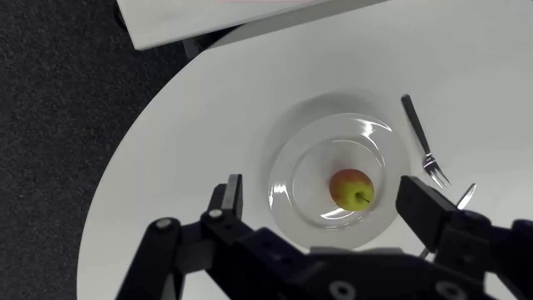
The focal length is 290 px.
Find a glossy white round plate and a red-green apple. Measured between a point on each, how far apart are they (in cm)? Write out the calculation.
Glossy white round plate: at (328, 124), depth ≈ 45.8 cm
Red-green apple: at (352, 189), depth ≈ 43.5 cm
Offset across the image ≈ 10.6 cm
Depth offset = 45.8 - 43.5 = 2.3 cm
Distance = sqrt(offset across the image^2 + depth offset^2) = sqrt(10.6^2 + 2.3^2) = 10.8 cm
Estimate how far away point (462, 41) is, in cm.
47.5
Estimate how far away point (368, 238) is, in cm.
52.2
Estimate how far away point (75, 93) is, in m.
1.09
